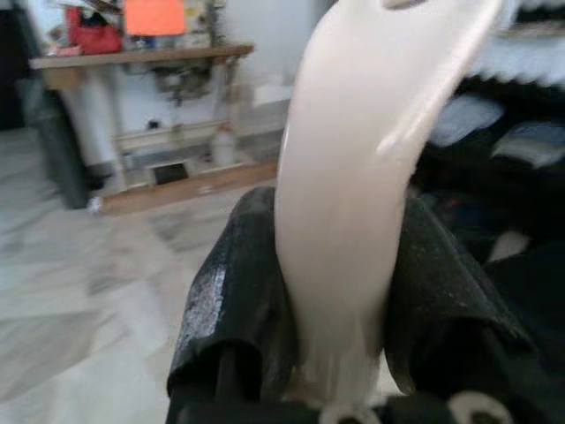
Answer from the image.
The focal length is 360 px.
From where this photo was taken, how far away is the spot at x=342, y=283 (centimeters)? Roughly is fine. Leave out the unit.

6

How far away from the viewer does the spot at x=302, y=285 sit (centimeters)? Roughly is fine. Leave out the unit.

6

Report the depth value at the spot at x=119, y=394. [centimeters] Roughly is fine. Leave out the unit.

91

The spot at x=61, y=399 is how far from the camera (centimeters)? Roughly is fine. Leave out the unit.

90

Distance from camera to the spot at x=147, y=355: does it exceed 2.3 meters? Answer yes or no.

no

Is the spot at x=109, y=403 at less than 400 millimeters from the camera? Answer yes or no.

no

